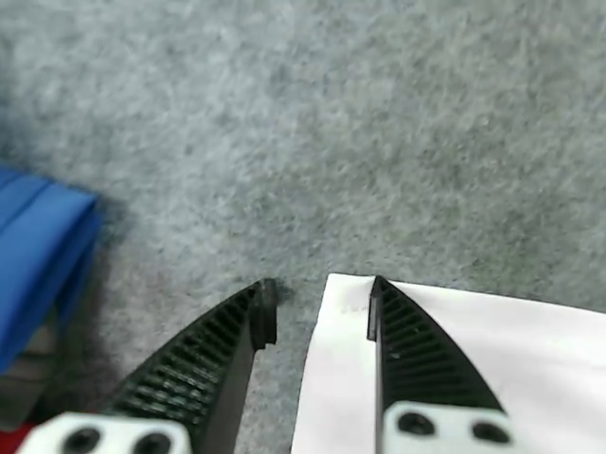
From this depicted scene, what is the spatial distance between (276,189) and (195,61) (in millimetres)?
36

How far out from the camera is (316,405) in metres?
0.13

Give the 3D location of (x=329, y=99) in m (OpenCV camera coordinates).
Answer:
(0.009, -0.030, 0.106)

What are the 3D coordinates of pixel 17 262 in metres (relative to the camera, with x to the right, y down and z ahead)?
(-0.052, 0.008, 0.082)

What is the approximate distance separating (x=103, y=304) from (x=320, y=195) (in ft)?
0.23

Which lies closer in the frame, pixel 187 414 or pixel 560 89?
pixel 187 414

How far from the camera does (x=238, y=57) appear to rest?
103 millimetres

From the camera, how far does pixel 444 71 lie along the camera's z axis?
0.10m

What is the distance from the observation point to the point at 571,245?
0.12 metres

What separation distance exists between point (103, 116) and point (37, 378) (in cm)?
6.5

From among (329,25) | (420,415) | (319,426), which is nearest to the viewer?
(420,415)

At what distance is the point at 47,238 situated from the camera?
8.8 cm

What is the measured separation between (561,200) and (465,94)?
3.9 cm

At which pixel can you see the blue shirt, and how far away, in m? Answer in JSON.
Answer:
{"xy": [39, 256], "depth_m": 0.085}

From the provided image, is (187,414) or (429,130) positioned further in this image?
(429,130)

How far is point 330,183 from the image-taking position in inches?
4.41

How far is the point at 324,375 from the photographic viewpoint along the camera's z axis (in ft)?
0.43

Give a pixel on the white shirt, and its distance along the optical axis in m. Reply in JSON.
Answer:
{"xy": [491, 359], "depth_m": 0.127}

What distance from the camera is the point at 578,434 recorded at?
134 millimetres
